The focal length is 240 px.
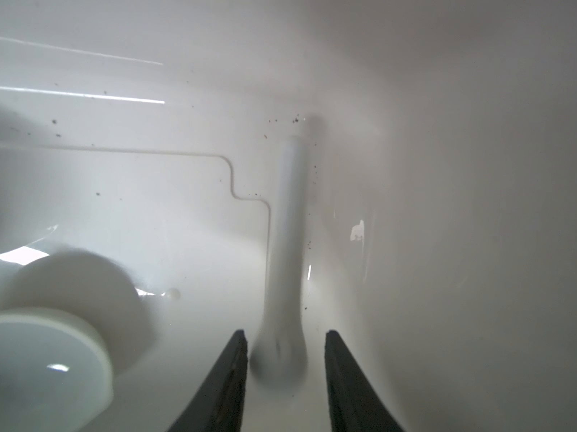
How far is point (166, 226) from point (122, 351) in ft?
0.232

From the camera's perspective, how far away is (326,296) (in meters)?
0.160

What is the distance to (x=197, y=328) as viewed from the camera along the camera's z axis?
140mm

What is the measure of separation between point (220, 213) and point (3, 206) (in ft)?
0.282

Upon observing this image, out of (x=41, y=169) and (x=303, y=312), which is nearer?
(x=41, y=169)

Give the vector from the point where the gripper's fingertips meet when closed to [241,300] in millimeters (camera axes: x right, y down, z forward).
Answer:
(-26, -1, 47)

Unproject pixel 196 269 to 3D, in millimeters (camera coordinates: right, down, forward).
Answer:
(-49, 27, 130)

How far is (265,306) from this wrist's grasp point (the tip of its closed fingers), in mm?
55

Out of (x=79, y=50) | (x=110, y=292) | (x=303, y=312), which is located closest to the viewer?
(x=79, y=50)

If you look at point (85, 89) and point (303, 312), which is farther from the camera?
point (303, 312)

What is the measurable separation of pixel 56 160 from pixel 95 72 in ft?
0.123

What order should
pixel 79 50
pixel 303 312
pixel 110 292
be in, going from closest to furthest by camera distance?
pixel 79 50 < pixel 110 292 < pixel 303 312

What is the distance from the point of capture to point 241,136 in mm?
116

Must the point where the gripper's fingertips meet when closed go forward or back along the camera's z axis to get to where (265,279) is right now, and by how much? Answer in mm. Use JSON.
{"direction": "forward", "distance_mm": 48}

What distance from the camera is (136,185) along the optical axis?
0.361ft

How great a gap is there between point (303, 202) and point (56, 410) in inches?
6.57

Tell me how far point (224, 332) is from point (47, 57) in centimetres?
14.2

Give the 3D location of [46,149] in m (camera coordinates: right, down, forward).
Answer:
(-0.098, -0.025, 0.096)

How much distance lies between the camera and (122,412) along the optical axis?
0.467ft

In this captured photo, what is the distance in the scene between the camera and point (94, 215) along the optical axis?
10.9 cm

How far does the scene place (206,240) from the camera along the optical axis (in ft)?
0.416

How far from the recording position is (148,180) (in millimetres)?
111

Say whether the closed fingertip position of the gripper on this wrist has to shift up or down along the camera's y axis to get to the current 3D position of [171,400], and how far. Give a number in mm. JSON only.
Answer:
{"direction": "down", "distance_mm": 57}

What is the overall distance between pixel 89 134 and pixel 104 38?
0.035 m

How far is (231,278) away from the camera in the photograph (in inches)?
5.41

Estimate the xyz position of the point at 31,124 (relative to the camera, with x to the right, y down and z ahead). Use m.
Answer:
(-0.100, -0.033, 0.092)

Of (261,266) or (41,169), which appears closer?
(41,169)
